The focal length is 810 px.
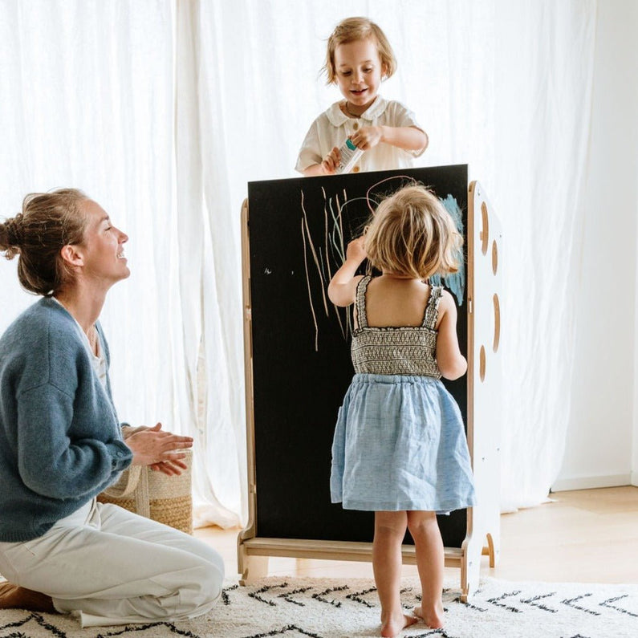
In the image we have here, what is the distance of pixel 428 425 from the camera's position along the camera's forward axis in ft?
5.06

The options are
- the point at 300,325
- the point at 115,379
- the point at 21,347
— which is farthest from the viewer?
the point at 115,379

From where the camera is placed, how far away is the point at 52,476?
145 cm

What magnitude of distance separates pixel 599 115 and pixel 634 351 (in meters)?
0.86

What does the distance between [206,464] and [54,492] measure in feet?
3.72

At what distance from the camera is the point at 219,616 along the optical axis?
5.46ft

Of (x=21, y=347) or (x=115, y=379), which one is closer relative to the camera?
(x=21, y=347)

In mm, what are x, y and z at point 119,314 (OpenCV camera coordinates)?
(-605, -15, 2447)

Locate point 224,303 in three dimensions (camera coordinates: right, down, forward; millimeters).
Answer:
(-297, -48, 2539)

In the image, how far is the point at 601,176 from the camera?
9.43 ft

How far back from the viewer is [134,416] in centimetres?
246

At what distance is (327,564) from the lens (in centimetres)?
211

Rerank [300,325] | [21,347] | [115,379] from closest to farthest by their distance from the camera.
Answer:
[21,347] < [300,325] < [115,379]

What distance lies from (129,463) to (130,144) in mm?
1230

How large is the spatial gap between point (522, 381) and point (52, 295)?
1623mm

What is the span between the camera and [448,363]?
1.57 metres

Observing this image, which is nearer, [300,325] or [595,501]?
[300,325]

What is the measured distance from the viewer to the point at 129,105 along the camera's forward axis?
2449mm

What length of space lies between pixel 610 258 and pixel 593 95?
58cm

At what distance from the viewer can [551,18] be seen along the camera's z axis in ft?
8.79

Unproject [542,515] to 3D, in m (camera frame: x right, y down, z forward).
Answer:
(0.71, 0.63, 2.58)

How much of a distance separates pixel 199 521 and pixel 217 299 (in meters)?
0.71

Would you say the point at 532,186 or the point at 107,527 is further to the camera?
the point at 532,186
